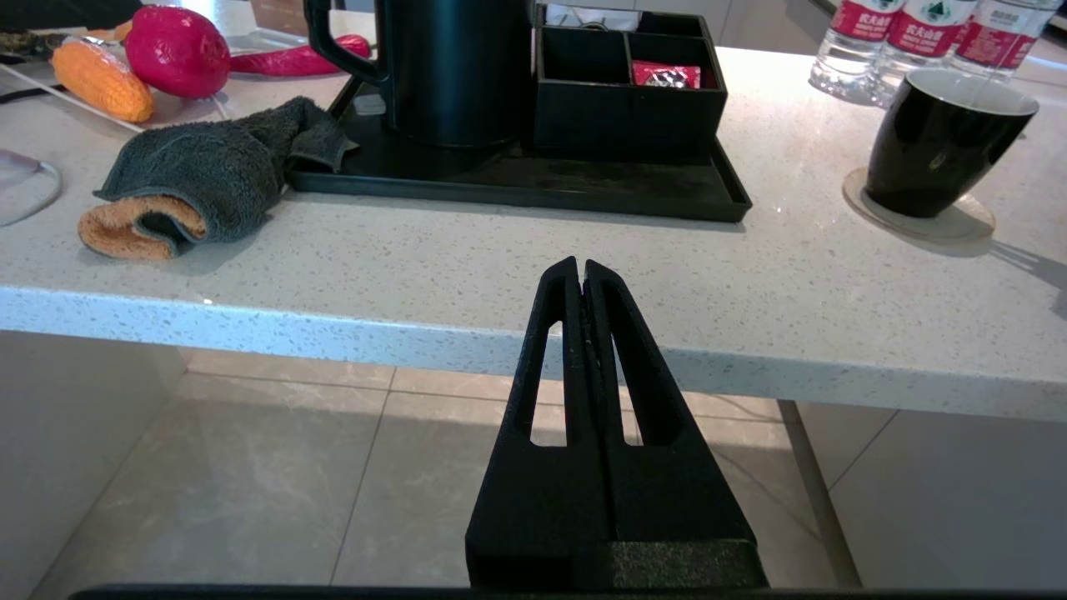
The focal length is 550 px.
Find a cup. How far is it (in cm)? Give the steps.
Pixel: (937, 150)
Edge pixels: (906, 216), (981, 74)
Size in the image = sqrt((981 - 906)^2 + (216 - 74)^2) = 161 px
Physical size: about 12.7 cm
Distance = focal length * physical size / size in the image = 550 * 12.7 / 161 = 43.4 cm
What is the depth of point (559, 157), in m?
0.48
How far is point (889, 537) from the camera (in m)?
0.98
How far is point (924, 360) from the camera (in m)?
0.33
